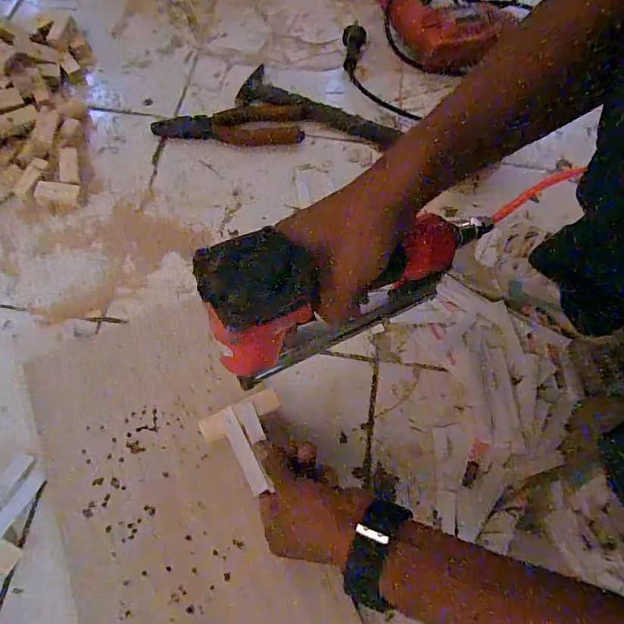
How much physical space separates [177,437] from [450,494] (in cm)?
26.2

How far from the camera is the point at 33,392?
1.434 feet

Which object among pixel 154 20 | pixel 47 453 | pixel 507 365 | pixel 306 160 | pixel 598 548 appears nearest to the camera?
pixel 598 548

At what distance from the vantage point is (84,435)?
1.362 ft

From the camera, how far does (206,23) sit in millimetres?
673

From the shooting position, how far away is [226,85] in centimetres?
63.2

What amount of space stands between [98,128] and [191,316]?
298mm

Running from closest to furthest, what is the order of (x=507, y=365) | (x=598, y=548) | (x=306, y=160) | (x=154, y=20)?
(x=598, y=548) → (x=507, y=365) → (x=306, y=160) → (x=154, y=20)

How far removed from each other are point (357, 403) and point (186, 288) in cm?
22.4

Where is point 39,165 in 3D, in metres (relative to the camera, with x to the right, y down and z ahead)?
(-0.327, -0.176, 0.531)

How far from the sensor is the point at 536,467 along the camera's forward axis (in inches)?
16.55

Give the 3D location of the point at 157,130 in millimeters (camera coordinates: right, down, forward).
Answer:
(-198, -233, 570)

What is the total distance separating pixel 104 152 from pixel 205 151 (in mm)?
127

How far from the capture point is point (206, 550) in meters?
0.386

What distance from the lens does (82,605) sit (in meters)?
0.369

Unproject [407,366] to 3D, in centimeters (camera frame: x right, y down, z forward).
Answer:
(10.2, 5.8, 47.3)

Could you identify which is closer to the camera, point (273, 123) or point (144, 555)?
point (144, 555)

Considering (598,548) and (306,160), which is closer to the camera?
(598,548)

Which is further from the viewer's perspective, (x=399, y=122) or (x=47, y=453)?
(x=399, y=122)

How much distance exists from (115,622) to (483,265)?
46.4 centimetres

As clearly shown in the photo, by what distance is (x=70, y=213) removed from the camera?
1.712 feet

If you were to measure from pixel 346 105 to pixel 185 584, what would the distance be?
584 mm

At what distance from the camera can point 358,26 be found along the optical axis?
0.671m
